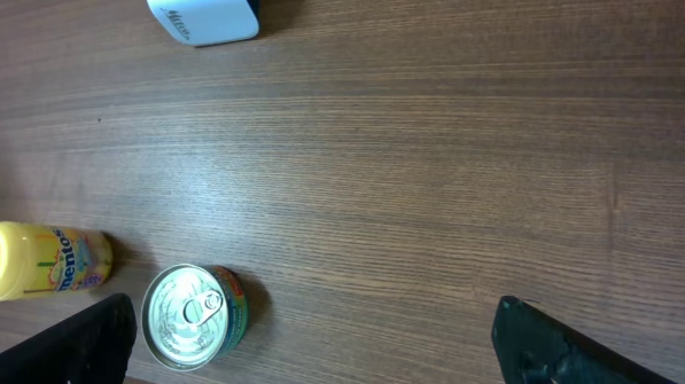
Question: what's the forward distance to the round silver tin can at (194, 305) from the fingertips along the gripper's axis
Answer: 0.135 m or so.

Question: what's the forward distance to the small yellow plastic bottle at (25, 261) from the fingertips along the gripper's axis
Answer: 0.142 m or so.

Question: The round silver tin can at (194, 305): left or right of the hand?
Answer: Looks like left.

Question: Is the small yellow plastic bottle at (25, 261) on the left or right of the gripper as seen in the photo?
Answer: That's left.

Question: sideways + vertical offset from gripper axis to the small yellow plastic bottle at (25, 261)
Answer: It's 0.208 m to the left and 0.094 m down.

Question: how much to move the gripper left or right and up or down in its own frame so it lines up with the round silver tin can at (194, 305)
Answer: The alignment correction needed for the round silver tin can at (194, 305) in the gripper's own frame is 0.088 m to the left and 0.127 m down.

